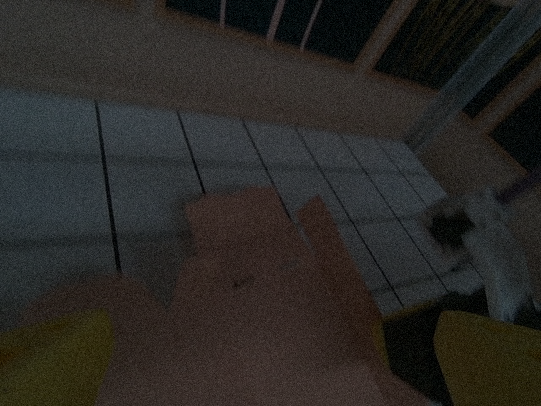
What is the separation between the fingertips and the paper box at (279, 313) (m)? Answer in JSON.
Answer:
{"result_m": 0.196}
